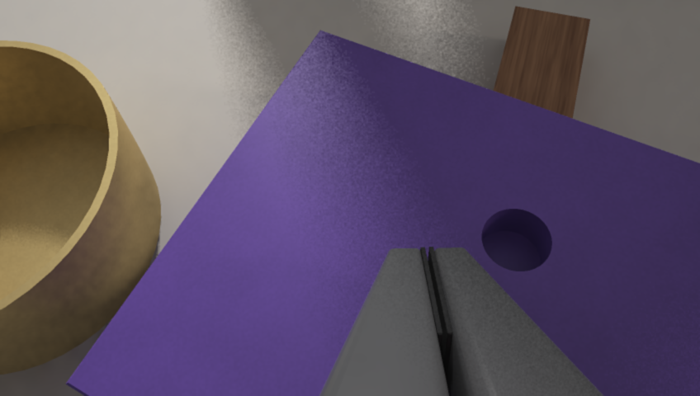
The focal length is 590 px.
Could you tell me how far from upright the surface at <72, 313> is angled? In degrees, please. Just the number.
4

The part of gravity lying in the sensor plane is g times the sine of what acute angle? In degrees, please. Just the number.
29

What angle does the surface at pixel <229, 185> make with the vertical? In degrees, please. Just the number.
90

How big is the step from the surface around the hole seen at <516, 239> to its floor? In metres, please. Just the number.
0.011

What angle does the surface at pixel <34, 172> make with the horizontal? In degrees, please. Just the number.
0

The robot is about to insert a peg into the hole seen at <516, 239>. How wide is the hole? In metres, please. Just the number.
0.015

